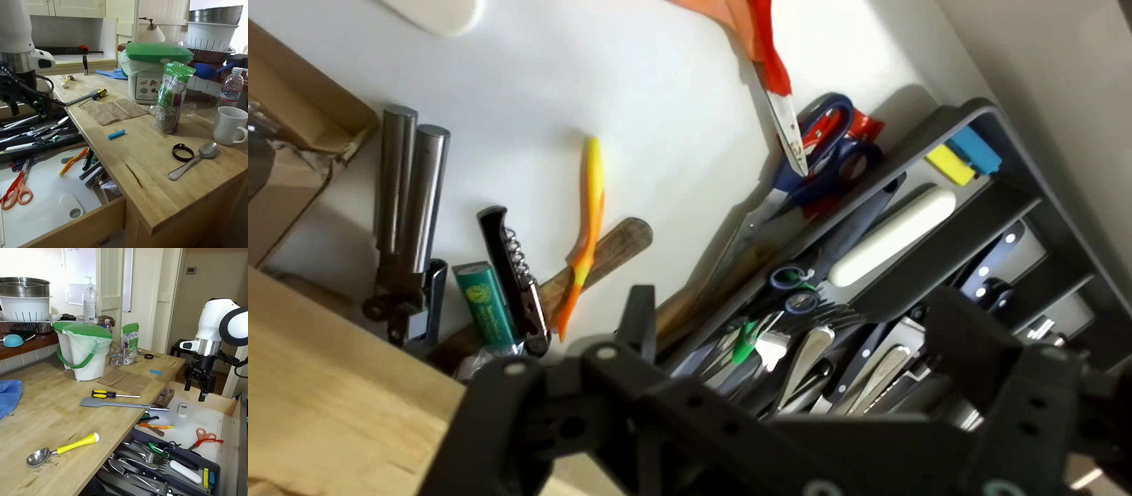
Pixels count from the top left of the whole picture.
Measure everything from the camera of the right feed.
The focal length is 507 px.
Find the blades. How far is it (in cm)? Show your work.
Location: (783, 124)
Edges: (776, 94), (803, 178)
Size in pixels = sqrt((803 - 776)**2 + (178 - 94)**2) = 88 px
Real size ~ 6.2 cm
Depth = focal length * real size / size in pixels = 507 * 6.2 / 88 = 35.7 cm
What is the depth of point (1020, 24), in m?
0.290
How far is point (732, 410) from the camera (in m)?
0.089
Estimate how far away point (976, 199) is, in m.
0.407
